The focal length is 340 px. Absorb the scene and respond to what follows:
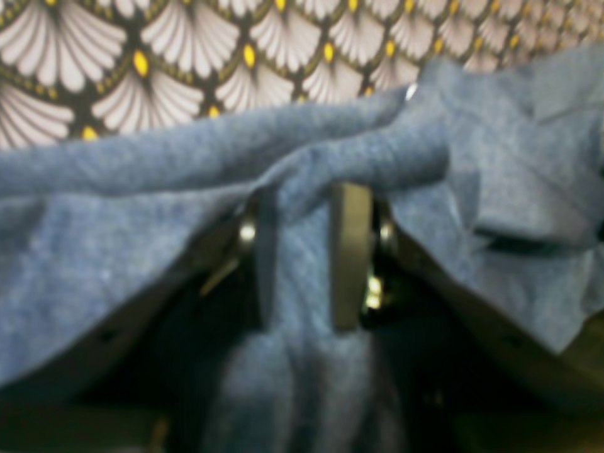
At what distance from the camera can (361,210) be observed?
99 millimetres

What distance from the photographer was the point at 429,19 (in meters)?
0.173

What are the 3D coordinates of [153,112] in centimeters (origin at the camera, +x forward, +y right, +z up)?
(10.5, -4.5, 3.5)

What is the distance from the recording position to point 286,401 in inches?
4.03

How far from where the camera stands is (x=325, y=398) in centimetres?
10.7

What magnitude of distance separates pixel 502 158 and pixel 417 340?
132mm

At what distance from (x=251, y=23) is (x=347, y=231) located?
83 millimetres

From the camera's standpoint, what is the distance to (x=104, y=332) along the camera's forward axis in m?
0.063

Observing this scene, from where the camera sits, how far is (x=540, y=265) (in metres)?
0.210

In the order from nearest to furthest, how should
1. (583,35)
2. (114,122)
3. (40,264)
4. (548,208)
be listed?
1. (40,264)
2. (114,122)
3. (548,208)
4. (583,35)

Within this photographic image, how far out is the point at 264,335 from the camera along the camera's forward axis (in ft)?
0.336

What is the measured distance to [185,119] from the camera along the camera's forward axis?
109mm

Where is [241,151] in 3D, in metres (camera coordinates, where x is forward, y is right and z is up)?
(0.104, -0.018, 0.023)

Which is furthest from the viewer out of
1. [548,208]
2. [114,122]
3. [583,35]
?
[583,35]

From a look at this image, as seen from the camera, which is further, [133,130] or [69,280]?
[133,130]

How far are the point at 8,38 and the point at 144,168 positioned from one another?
45 mm

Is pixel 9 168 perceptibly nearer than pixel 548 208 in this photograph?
Yes

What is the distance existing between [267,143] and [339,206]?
2.9 cm

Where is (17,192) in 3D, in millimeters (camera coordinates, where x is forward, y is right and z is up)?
(83, -68, 8)

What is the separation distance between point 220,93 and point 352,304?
81 millimetres

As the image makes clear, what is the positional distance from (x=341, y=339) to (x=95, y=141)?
9.2cm

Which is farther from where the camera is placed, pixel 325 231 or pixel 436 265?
pixel 325 231

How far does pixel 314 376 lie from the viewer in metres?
0.106
